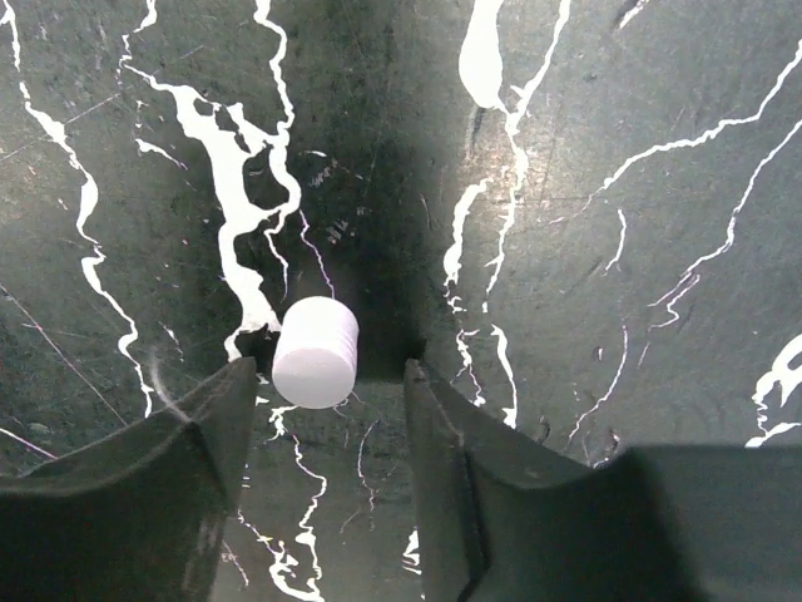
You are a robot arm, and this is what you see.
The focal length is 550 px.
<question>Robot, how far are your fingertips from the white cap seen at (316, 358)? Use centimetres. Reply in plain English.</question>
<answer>Approximately 2.5 cm.</answer>
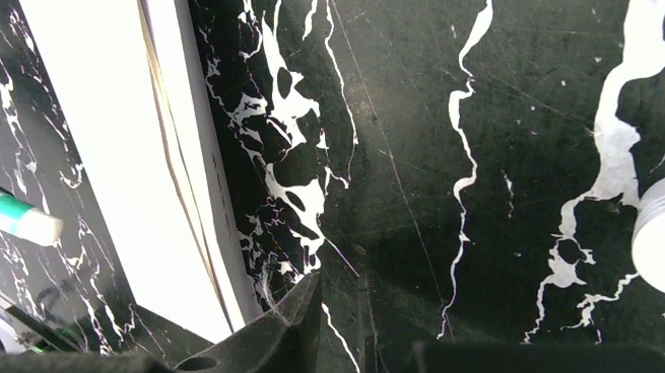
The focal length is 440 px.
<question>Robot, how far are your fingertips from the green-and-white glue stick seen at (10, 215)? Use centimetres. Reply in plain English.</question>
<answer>Approximately 21.2 cm.</answer>
